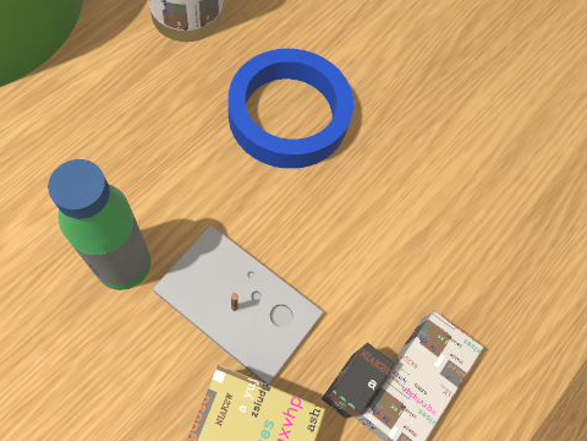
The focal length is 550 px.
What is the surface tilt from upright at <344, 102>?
about 90 degrees

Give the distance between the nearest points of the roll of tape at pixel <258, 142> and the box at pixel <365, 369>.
about 16cm

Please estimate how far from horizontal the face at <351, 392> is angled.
about 0 degrees

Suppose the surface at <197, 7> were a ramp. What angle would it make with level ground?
about 90 degrees

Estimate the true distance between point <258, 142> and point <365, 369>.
about 19cm

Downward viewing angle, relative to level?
about 67 degrees

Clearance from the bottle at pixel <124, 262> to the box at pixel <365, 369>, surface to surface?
about 16cm

